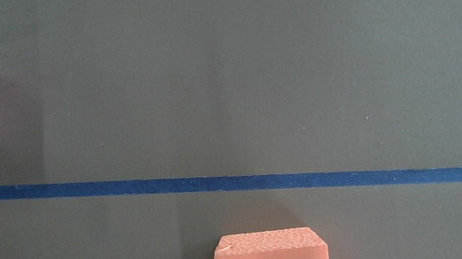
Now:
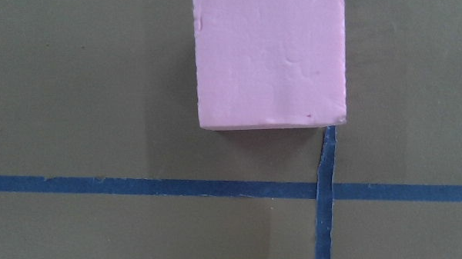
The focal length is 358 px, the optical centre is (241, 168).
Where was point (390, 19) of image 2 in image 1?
[24, 50]
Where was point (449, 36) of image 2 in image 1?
[71, 60]
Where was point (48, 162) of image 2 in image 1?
out of view
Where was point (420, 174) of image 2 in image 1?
[56, 175]
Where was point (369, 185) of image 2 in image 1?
[16, 186]
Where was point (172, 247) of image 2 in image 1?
out of view
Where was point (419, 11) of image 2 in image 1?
[46, 42]
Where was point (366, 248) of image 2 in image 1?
[16, 241]
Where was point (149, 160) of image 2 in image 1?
out of view
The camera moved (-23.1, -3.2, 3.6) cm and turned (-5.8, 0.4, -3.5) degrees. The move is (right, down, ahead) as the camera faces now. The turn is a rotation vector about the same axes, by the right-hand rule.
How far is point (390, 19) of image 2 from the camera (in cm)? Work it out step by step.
In image 1: (24, 50)
Lens distortion: small
With the camera's turn undone = (24, 50) rotated by (5.8, -0.4, 3.5) degrees = (20, -6)
Disparity in x = 20 − 390 = -370 px
Pixels from centre = 20 − 241 = -221 px
Depth = (focal length × move right − pixels from centre × move ahead) ÷ disparity = (358 × (-23.1) − (-221) × 3.6) ÷ (-370) = (-8269.8 − (-795.6)) ÷ (-370) = -7474.2 ÷ (-370) = 20.2 cm
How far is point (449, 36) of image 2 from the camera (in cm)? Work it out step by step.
In image 1: (71, 60)
Lens distortion: small
With the camera's turn undone = (71, 60) rotated by (5.8, -0.4, 3.5) degrees = (70, 8)
Disparity in x = 70 − 449 = -379 px
Pixels from centre = 70 − 241 = -171 px
Depth = (focal length × move right − pixels from centre × move ahead) ÷ disparity = (358 × (-23.1) − (-171) × 3.6) ÷ (-379) = (-8269.8 − (-615.6)) ÷ (-379) = -7654.2 ÷ (-379) = 20.2 cm
